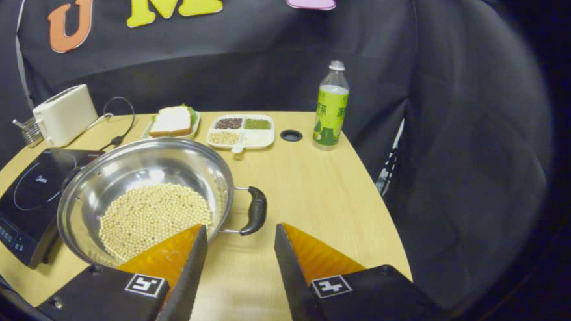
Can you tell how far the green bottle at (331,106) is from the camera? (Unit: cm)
39.8 centimetres

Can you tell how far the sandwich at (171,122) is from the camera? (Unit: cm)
47.4 centimetres

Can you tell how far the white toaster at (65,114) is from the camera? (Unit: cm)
35.5 centimetres

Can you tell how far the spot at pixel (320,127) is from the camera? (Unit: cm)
43.7 centimetres

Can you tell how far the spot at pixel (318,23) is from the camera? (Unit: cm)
55.9 centimetres

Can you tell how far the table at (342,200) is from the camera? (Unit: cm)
34.3 centimetres

